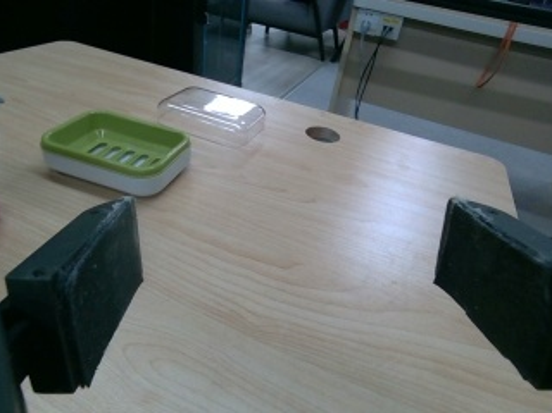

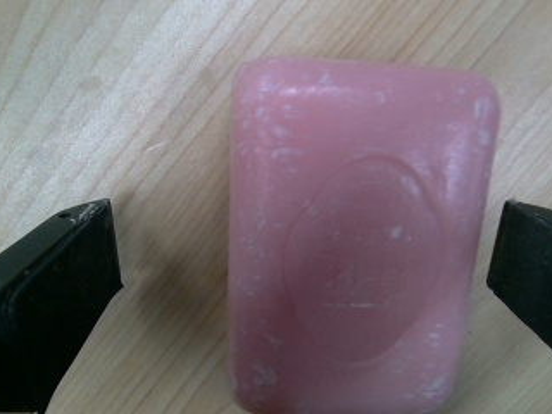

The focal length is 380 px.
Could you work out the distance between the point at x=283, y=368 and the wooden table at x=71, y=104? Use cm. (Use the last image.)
7.8

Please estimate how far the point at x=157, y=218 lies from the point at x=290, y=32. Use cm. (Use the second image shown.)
5.7

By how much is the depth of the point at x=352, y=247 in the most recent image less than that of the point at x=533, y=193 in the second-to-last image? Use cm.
187.0

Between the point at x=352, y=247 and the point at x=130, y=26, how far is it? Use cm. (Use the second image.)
7.1

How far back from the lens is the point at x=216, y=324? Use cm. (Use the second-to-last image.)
25.7

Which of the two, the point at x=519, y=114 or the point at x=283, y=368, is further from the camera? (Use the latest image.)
point at x=519, y=114

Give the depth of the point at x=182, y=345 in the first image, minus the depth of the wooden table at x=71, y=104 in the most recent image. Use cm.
15.2

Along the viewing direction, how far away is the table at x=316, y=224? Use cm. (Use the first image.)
36.0

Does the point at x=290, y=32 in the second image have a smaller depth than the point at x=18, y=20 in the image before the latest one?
yes

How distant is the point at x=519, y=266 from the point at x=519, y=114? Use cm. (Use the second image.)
4.3

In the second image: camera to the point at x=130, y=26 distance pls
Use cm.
8.6

